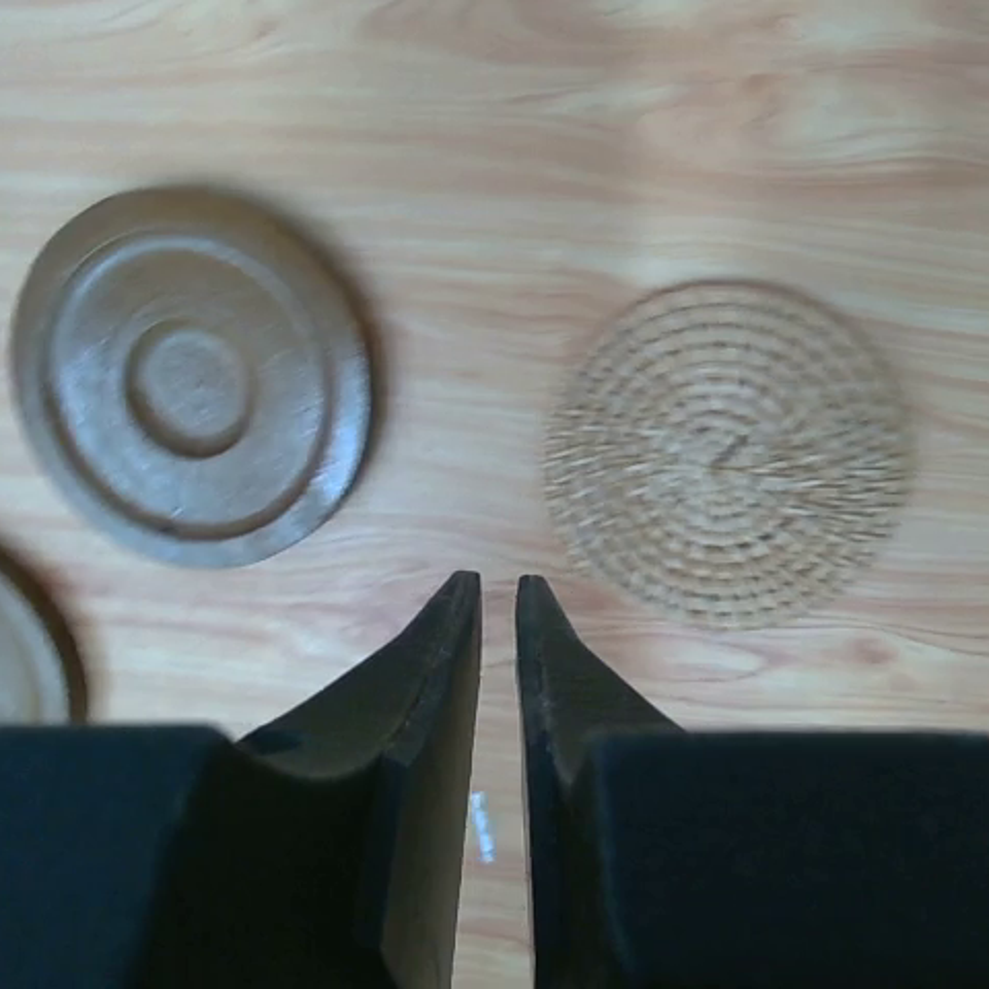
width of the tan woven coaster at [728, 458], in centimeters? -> About 9.7 cm.
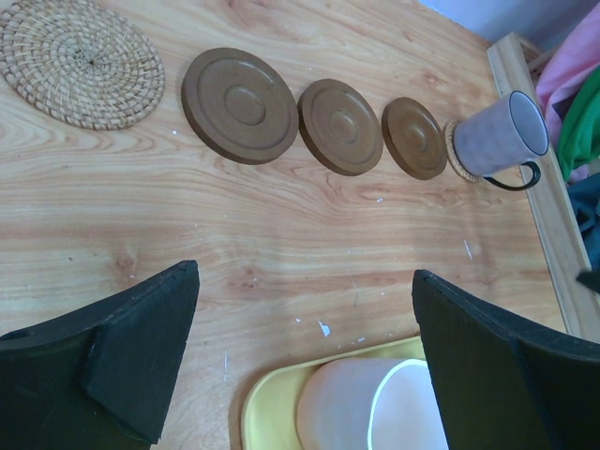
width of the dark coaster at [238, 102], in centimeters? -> About 10.8 cm.
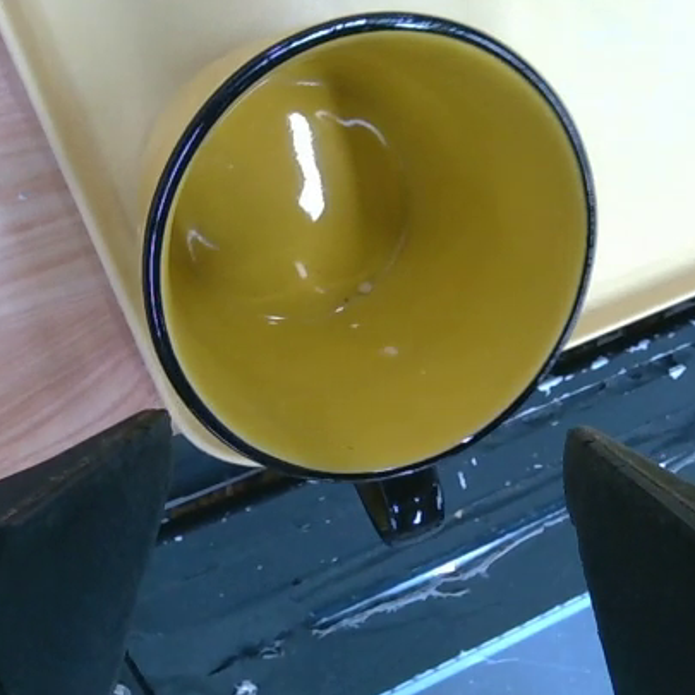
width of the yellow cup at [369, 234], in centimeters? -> About 8.5 cm.
